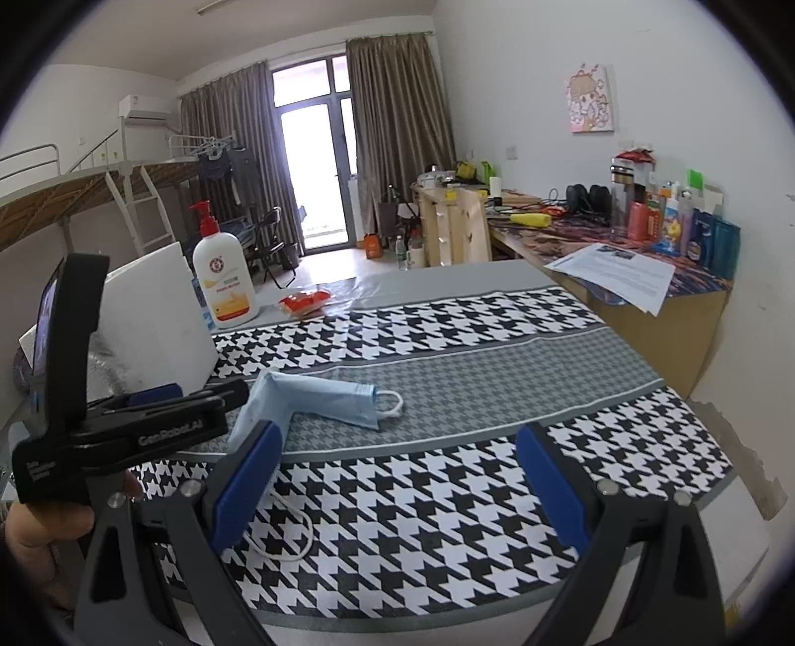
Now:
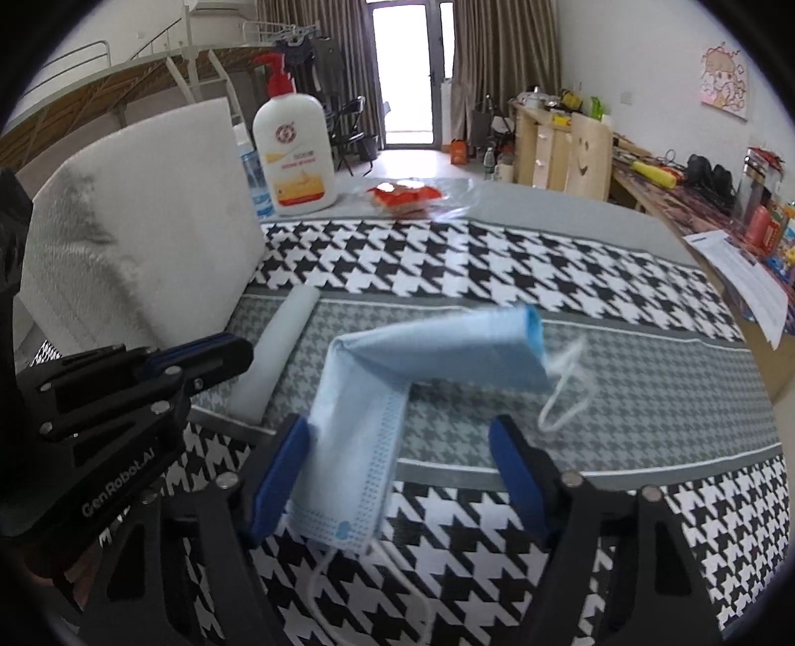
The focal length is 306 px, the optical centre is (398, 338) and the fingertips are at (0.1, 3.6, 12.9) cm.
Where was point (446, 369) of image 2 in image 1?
[318, 406]
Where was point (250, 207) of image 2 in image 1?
[199, 323]
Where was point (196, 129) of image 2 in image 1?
[158, 272]
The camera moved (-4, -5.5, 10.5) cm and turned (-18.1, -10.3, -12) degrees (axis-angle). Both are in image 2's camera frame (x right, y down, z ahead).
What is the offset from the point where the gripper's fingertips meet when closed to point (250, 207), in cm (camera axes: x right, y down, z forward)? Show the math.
Same point in image 1: (199, 323)
Lens distortion: too large to triangulate
Depth ≈ 20.6 cm
Right of the camera ≈ -11.7 cm
Down from the camera ≈ -10.4 cm
From the fingertips = (right, down, depth) − fingertips = (-11.7, -10.4, 20.6) − (0.1, 3.6, 12.9) = (-11.8, -14.0, 7.7) cm
Between the fingers? no
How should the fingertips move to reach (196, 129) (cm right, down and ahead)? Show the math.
Same point in image 1: (158, 272)
Lens distortion: too large to triangulate
Depth ≈ 12.6 cm
Right of the camera ≈ -12.8 cm
Down from the camera ≈ -13.3 cm
From the fingertips = (right, down, depth) − fingertips = (-12.8, -13.3, 12.6) − (0.1, 3.6, 12.9) = (-12.9, -16.9, -0.3) cm
Between the fingers? no
